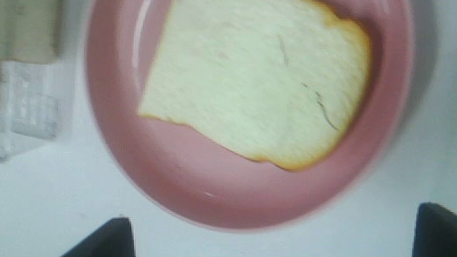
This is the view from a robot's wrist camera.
if the hand moves 90 mm straight ahead, does it still fall short of the plate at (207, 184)
Return JSON.
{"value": true}

if the hand moves 300 mm straight ahead, does it still fall short of the top bread slice
Return JSON.
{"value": false}

Find the left/right offset of the plate relative to the tips of the gripper. Use mm. No need to be exact. Return JSON. Use signs: + is left.
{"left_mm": 36}

Tell me the horizontal and vertical moves to align the end effector with the top bread slice. Use mm. No need to be exact. Return JSON. Count left and up as positive.
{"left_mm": 1, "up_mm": 18}

